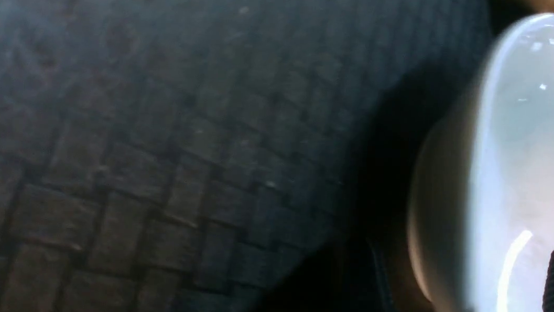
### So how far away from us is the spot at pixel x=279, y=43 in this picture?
107 mm

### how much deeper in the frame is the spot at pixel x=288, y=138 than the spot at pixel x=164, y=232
23 mm

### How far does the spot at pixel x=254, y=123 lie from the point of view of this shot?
102 mm

